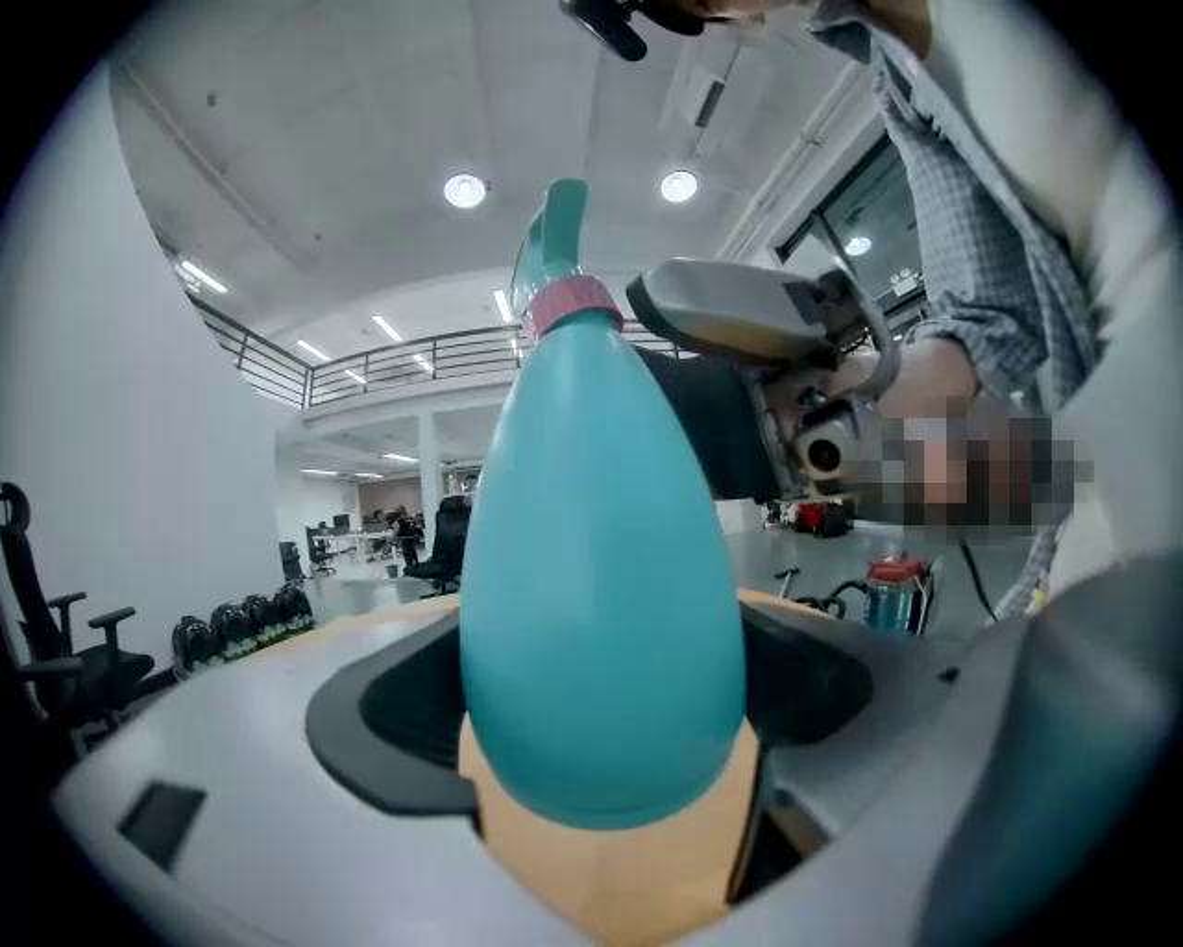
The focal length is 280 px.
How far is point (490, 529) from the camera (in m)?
0.063
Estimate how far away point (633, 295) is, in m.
0.091
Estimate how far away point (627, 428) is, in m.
0.065
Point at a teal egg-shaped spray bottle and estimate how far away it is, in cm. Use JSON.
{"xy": [601, 637], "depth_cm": 5.3}
